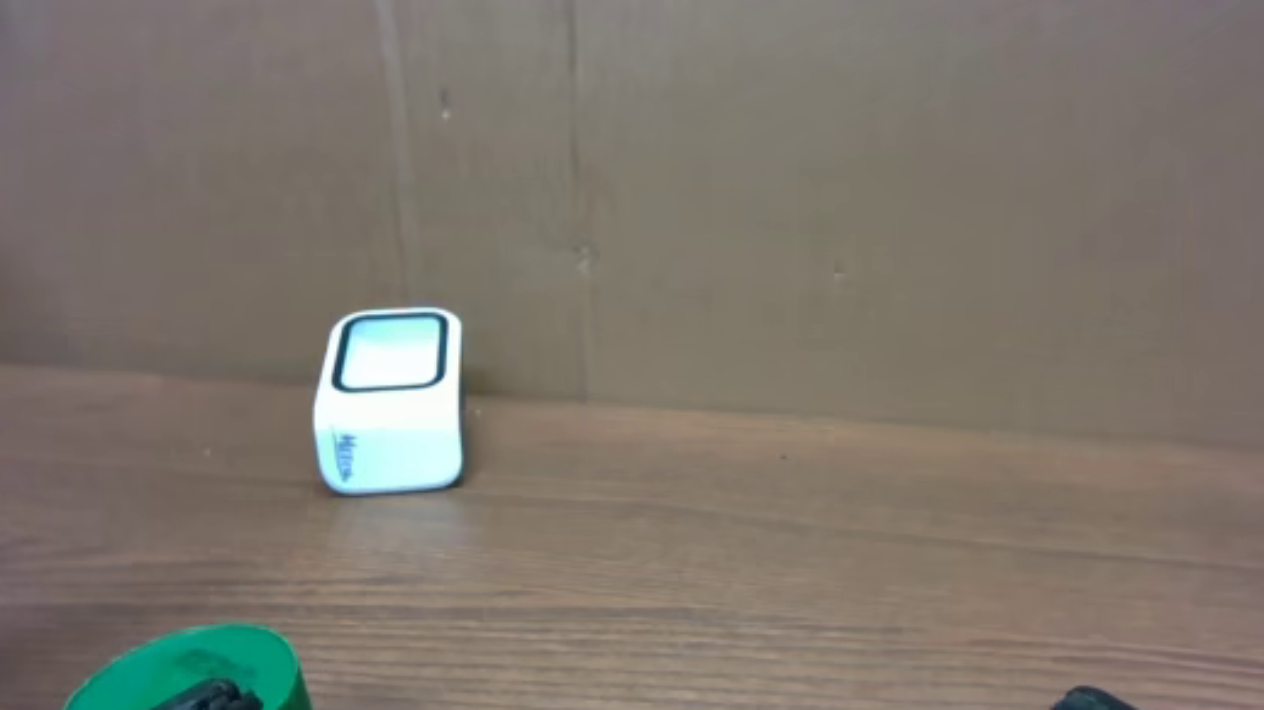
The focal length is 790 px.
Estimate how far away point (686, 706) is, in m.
0.350
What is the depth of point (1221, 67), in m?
0.491
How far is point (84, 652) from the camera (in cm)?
37.7
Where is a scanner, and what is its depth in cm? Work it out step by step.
Pixel: (394, 398)
Edges: (315, 403), (461, 399)
Apparent size = √((461 - 315)² + (403 - 399)²) = 146 px
Physical size ≈ 9.1 cm
Distance = focal length · physical size / apparent size = 790 · 9.1 / 146 = 49.2 cm
